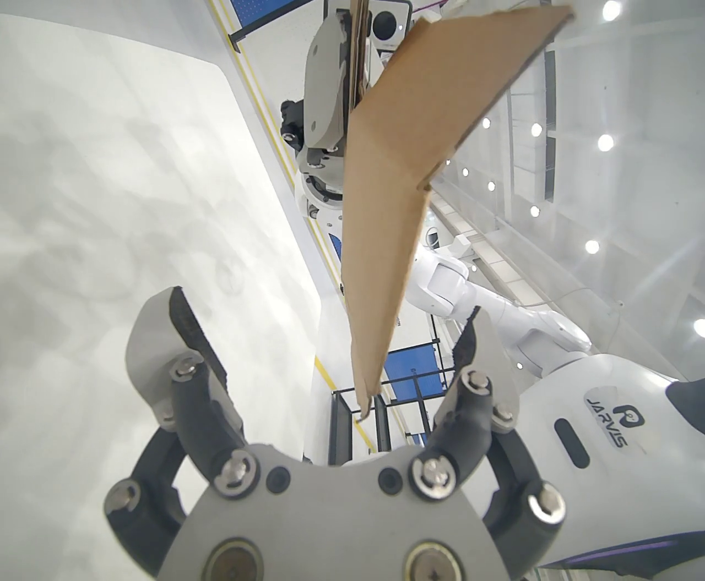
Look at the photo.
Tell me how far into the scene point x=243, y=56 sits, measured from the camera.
~229.2 cm.
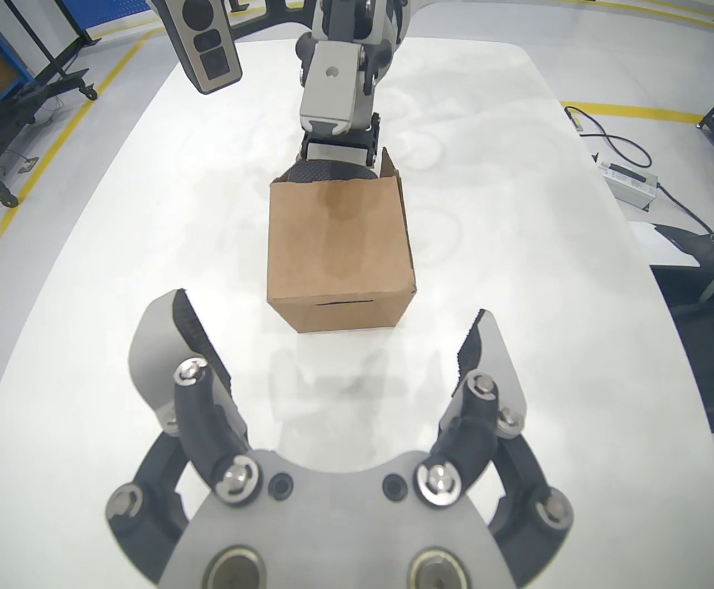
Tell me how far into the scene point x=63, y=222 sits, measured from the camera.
~117.0 cm.
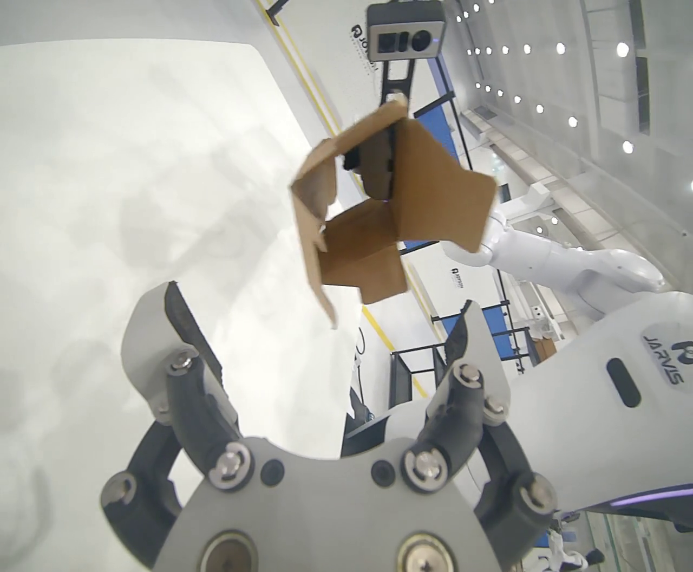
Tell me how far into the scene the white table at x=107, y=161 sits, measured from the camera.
~22.1 cm.
